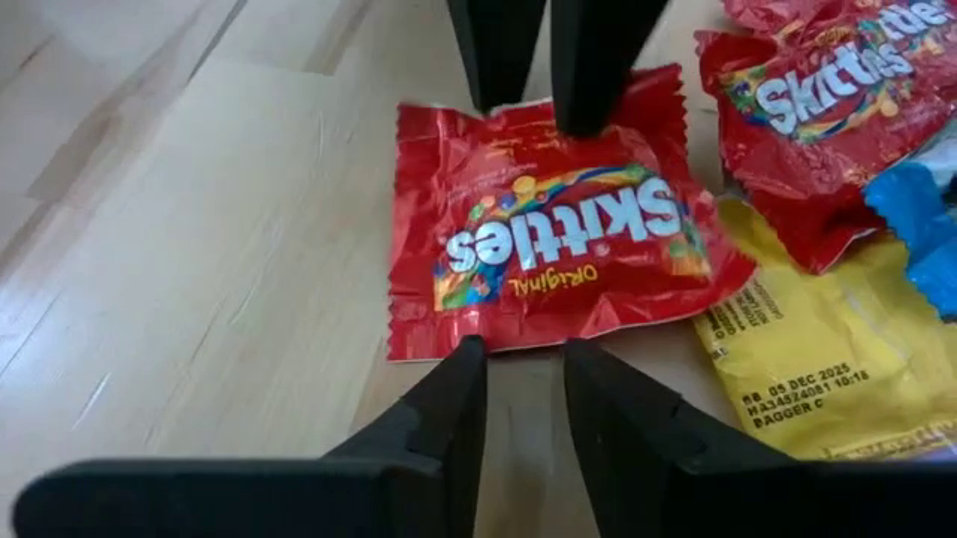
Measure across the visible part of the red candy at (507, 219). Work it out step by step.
Actual size ≈ 7.6 cm
Opposite edges: (394, 236), (705, 191)
Size in pixels = √((705 − 394)² + (236 − 191)²) = 314 px
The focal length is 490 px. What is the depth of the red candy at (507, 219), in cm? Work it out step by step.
Depth = focal length × actual size ÷ size in pixels = 490 × 7.6 ÷ 314 = 11.9 cm
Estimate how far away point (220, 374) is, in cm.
11.0
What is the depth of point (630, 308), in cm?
10.5
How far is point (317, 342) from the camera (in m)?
0.11
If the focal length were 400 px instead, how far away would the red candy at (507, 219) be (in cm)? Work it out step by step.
Depth = focal length × actual size ÷ size in pixels = 400 × 7.6 ÷ 314 = 9.7 cm
